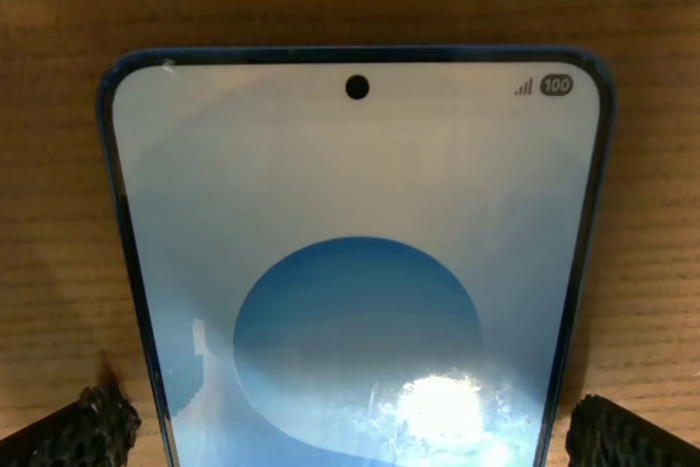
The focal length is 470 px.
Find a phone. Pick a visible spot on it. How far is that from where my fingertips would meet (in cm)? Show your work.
Where the fingertips would meet: at (344, 422), depth ≈ 9.5 cm
Phone: at (355, 185), depth ≈ 7.5 cm
Ahead = object depth − fingertip depth = 7.5 − 9.5 = -2.0 cm
Right of the fingertips ≈ 0.2 cm
Down from the fingertips ≈ -4.5 cm
Distance = √(ahead² + right² + down²) = √((-2.0)² + 0.2² + (-4.5)²) = 4.9 cm
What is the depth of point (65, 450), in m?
0.08
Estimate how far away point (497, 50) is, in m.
0.07
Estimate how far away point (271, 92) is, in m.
0.07
